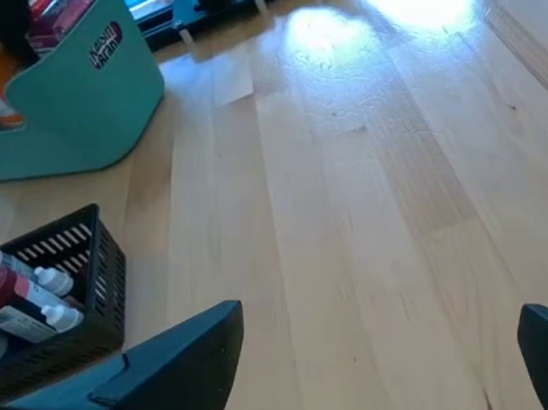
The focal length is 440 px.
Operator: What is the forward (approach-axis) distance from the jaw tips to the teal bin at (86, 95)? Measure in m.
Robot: 0.331
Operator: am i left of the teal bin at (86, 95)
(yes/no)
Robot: No.
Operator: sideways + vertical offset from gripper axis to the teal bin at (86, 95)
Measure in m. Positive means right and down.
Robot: [-0.249, -0.050]
